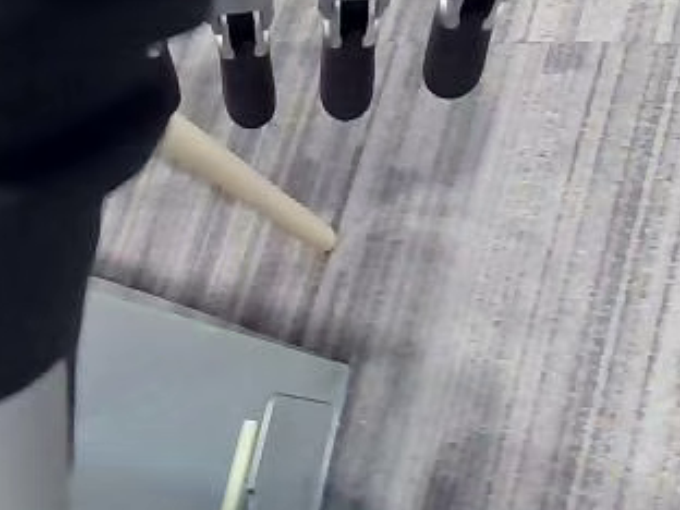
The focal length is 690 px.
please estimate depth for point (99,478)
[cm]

32

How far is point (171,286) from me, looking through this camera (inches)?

27

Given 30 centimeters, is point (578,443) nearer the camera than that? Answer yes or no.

no

